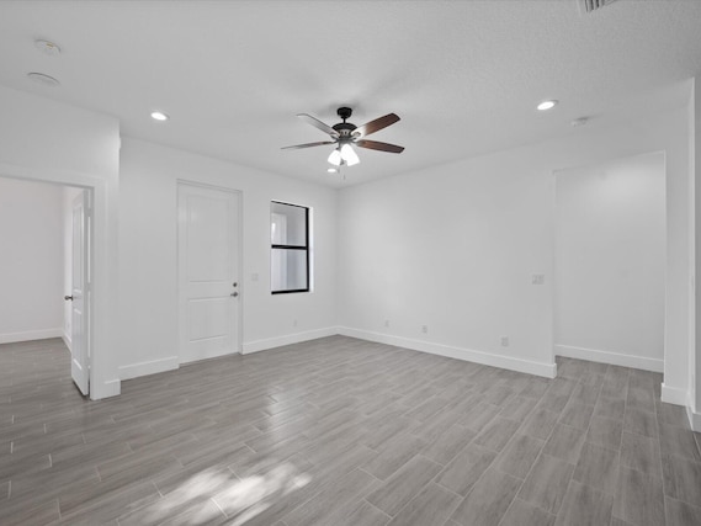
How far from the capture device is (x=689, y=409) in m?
2.93

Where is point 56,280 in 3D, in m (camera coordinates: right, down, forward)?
(-5.57, 0.32, 5.78)

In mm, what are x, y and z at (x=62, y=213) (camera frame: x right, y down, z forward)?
(-5506, -942, 5847)

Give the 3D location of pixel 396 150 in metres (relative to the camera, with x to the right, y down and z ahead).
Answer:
(0.45, -1.13, 3.23)

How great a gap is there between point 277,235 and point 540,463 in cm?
460

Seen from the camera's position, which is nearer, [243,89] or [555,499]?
[555,499]

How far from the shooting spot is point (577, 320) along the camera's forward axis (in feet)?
15.8

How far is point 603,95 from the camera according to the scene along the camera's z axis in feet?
9.54

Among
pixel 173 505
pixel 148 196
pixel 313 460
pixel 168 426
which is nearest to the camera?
pixel 173 505

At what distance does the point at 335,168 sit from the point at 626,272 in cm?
427

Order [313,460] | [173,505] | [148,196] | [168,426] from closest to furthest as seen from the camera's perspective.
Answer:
1. [173,505]
2. [313,460]
3. [168,426]
4. [148,196]

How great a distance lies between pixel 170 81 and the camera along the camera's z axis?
2.56 metres

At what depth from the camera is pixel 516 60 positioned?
7.85ft

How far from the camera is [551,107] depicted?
3130 millimetres

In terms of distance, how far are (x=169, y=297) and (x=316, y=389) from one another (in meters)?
2.26

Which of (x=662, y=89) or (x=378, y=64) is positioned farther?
(x=662, y=89)

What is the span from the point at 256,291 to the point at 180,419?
2482 mm

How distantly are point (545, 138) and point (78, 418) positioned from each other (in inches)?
222

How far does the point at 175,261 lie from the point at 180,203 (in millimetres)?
802

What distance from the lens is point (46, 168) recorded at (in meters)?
2.76

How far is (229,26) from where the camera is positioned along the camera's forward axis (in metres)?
1.97

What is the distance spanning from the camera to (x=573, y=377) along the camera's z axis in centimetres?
396

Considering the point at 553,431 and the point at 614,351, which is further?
the point at 614,351
